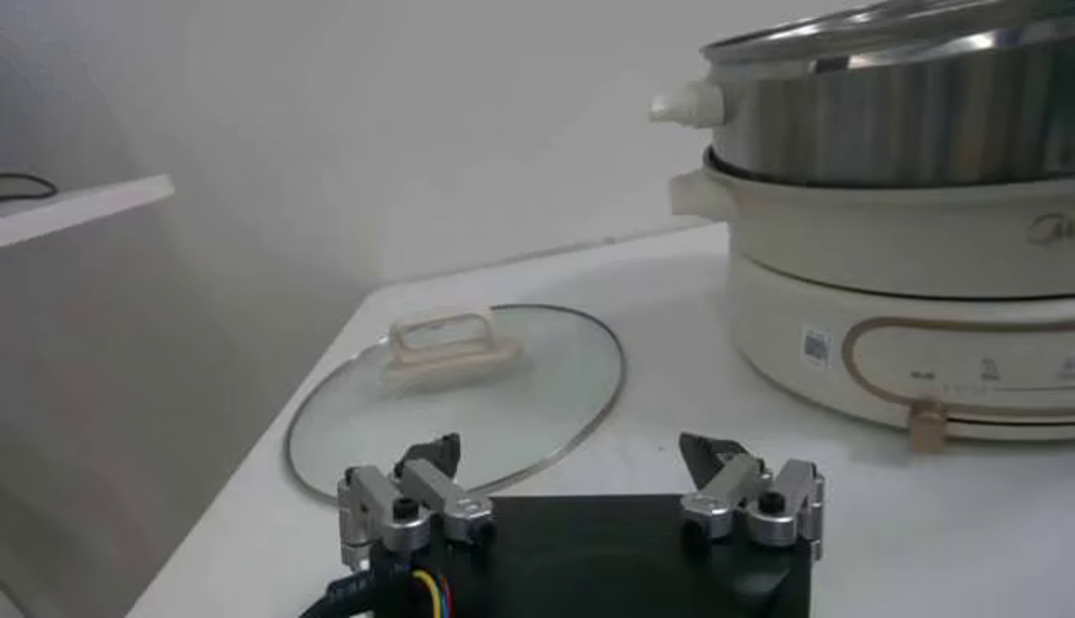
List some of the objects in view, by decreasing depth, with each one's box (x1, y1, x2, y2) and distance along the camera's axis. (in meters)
glass pot lid: [286, 304, 625, 500]; 0.449 m
white shelf: [0, 175, 175, 247]; 0.382 m
white electric cooker: [652, 0, 1075, 450]; 0.270 m
stainless steel steamer pot: [697, 0, 1075, 188]; 0.233 m

